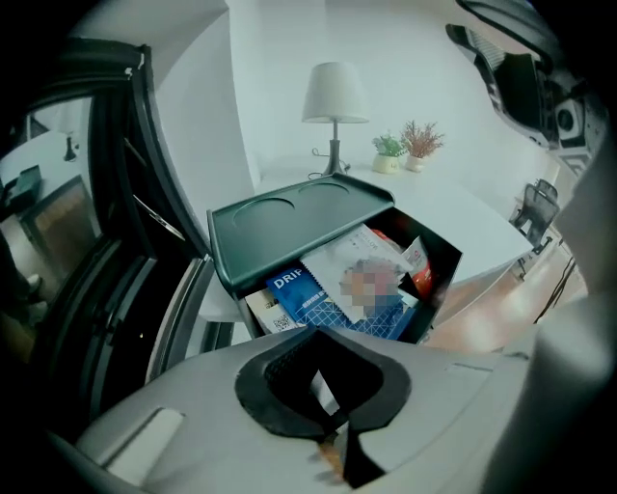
Query: Quick one: the spot at x=238, y=130 or the spot at x=293, y=258, which is farther out from the camera?
Result: The spot at x=238, y=130.
Query: the depth at the spot at x=345, y=193?
Result: 21.9 centimeters.
Query: How far away from the viewer does the spot at x=320, y=270 sit?
Result: 14.3 centimeters.
Query: How far from the camera would you say the spot at x=336, y=264 is?
Result: 14.6 centimeters.
Query: how far apart the spot at x=320, y=270 and the spot at x=238, y=130
Result: 45.7 centimeters.
